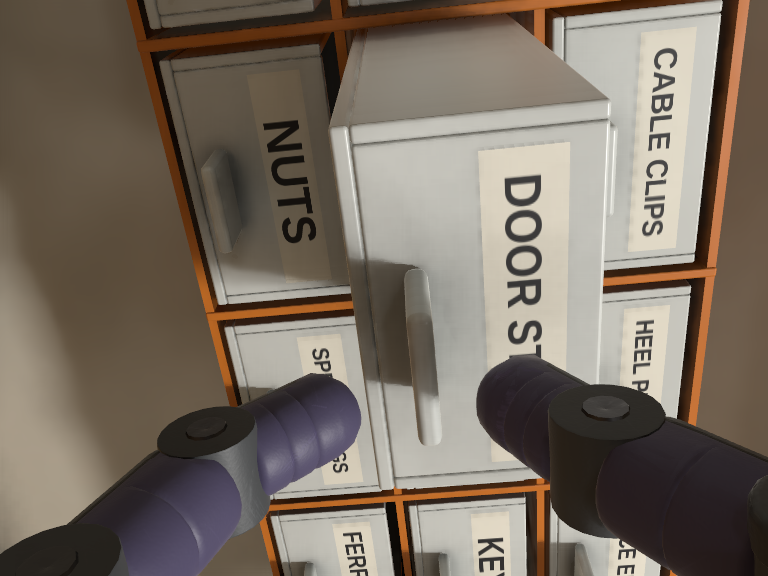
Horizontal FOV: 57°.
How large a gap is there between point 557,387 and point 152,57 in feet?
0.618

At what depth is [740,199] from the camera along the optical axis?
16.50 inches

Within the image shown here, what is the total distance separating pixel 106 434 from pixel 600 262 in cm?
44.3

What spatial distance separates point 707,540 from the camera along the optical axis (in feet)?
0.286

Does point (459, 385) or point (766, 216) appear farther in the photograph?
point (766, 216)

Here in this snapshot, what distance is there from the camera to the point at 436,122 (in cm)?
13.7

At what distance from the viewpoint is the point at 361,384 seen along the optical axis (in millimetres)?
300

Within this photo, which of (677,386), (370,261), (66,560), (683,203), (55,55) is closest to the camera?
(66,560)

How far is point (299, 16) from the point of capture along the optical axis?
0.249 meters

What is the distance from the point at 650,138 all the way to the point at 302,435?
0.607ft

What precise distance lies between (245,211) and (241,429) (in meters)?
0.159

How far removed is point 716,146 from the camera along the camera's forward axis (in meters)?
0.256

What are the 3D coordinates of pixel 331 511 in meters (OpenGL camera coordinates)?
(-0.025, -0.106, -0.335)

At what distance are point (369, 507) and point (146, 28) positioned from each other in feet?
0.741

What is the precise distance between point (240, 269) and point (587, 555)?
0.212 meters

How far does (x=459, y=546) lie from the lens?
1.130ft

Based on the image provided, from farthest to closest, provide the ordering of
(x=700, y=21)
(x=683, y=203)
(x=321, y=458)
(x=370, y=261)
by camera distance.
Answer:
(x=683, y=203), (x=700, y=21), (x=370, y=261), (x=321, y=458)

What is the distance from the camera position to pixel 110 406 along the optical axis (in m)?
0.492

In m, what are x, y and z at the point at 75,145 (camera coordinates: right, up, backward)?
(-0.177, 0.082, -0.406)

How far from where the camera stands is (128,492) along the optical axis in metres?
0.101

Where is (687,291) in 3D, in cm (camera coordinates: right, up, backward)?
(11.9, -0.1, -27.8)

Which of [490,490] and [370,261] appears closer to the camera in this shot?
[370,261]

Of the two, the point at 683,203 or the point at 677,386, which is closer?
the point at 683,203
